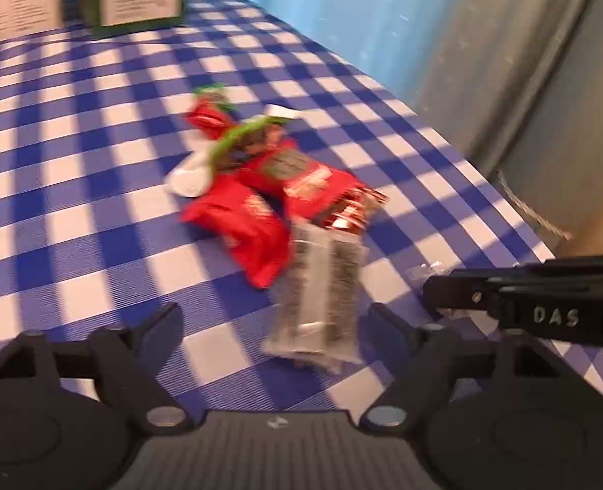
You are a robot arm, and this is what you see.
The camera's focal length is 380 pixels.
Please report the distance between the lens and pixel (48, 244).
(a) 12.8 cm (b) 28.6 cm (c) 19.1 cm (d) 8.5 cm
c

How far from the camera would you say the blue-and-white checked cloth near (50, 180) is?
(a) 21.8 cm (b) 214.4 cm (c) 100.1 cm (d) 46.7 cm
a

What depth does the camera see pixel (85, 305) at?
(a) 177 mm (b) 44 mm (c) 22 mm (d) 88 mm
a

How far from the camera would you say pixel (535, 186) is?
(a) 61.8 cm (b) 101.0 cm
b

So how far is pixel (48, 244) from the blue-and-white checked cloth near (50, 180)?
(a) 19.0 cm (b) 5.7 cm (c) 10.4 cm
b

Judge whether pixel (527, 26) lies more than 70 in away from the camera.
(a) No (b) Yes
a

